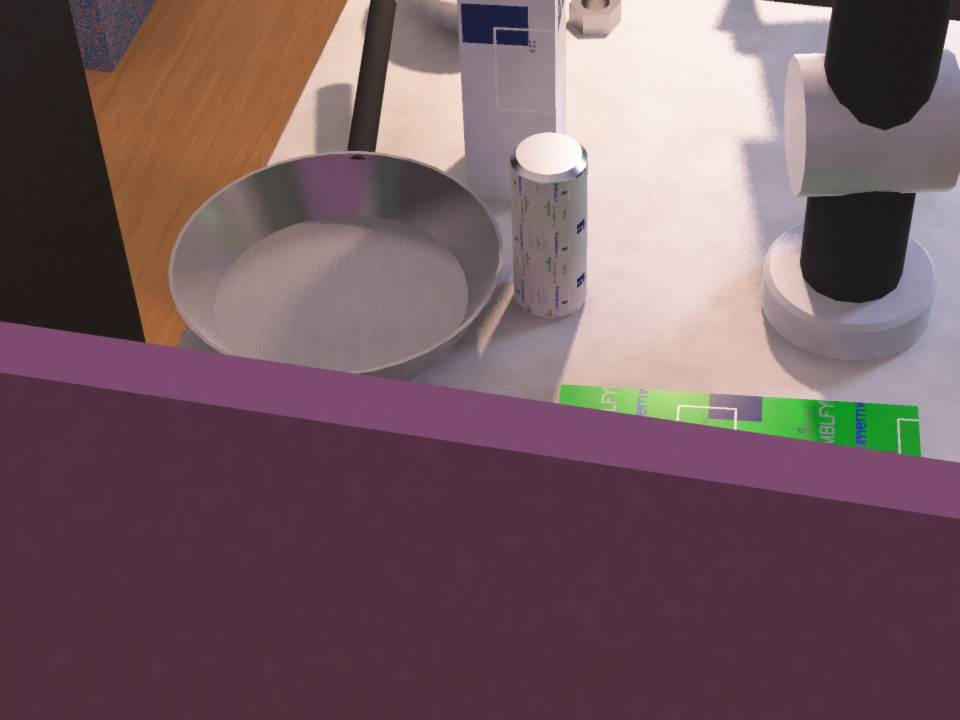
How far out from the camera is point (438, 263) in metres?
1.40

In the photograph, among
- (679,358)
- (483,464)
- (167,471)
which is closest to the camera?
(483,464)

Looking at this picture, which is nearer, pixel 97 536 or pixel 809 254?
pixel 97 536

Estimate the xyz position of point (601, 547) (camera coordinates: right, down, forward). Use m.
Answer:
(0.035, 0.054, 0.541)

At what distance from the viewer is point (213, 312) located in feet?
4.51

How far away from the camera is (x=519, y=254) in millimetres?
1330

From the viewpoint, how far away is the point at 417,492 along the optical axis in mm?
543

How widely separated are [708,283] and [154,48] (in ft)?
6.11

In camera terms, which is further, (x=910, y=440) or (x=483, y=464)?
(x=910, y=440)

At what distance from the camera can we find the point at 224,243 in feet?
4.62

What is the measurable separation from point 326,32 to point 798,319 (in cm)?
188.6

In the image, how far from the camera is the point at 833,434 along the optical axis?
124.9 centimetres

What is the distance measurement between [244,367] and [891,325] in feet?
2.73

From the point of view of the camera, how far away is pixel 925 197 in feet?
4.74

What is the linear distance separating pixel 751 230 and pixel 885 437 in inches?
9.46

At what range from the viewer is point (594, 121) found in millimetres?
1523

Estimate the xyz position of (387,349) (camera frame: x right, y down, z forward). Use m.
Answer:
(-0.066, -0.007, 1.342)
